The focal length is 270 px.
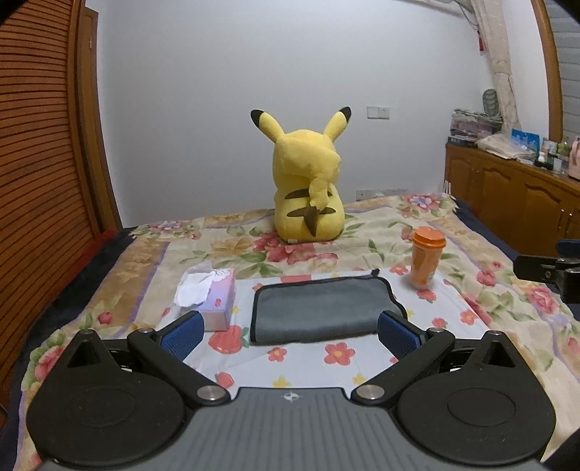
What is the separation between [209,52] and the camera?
1370 mm

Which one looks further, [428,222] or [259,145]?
[259,145]

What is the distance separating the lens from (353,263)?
0.765 meters

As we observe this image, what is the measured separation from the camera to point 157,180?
5.734ft

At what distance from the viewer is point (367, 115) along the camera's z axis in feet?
5.484

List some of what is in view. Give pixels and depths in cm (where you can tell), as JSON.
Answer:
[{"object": "yellow plush toy", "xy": [308, 188], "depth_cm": 83.8}, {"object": "floral bedsheet", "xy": [308, 362], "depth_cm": 43.8}, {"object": "wooden wardrobe", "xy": [43, 144]}, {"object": "grey towel", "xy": [322, 309], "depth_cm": 54.5}, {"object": "orange-lidded cup", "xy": [426, 257], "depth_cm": 55.7}, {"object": "tissue box", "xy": [214, 296], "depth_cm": 52.2}]

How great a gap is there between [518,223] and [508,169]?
324 millimetres

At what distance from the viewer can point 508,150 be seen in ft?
3.823

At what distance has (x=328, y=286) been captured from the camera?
2.046 ft

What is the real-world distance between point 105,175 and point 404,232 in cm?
197.2

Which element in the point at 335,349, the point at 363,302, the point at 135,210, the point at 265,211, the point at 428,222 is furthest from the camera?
the point at 135,210

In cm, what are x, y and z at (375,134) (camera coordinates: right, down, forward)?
(58.7, -83.6, 174.1)

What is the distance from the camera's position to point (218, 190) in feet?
6.022

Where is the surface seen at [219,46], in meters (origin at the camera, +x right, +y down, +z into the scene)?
(-0.490, -1.360, 1.357)

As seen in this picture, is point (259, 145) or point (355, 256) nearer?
point (355, 256)

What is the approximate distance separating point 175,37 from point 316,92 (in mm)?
1080

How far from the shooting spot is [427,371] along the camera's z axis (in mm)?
70

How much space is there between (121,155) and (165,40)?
90.6 cm
